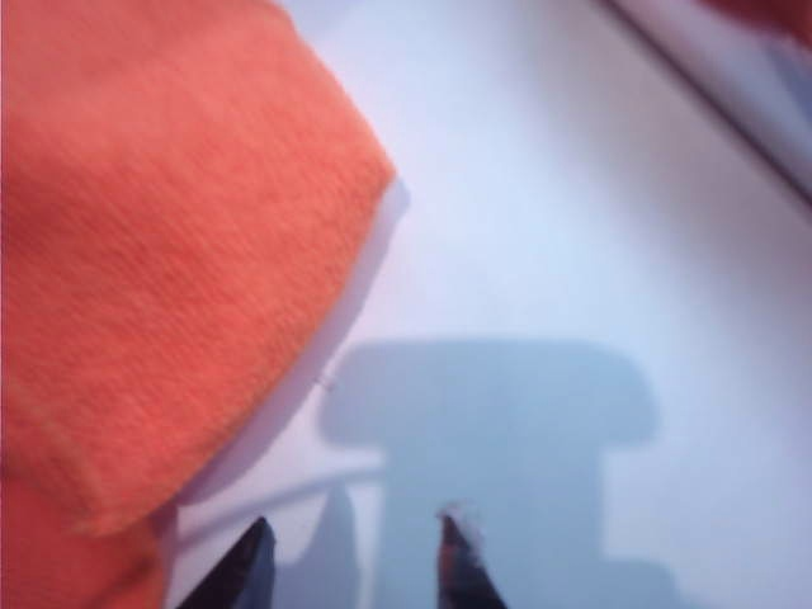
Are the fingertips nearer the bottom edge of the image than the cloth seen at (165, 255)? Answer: Yes.
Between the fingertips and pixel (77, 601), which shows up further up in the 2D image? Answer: The fingertips.
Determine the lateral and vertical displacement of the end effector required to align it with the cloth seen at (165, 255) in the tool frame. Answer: 40 millimeters left, 31 millimeters up.
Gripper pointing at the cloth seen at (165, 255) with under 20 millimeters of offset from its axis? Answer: No.
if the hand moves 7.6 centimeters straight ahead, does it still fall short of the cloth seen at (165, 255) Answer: No.
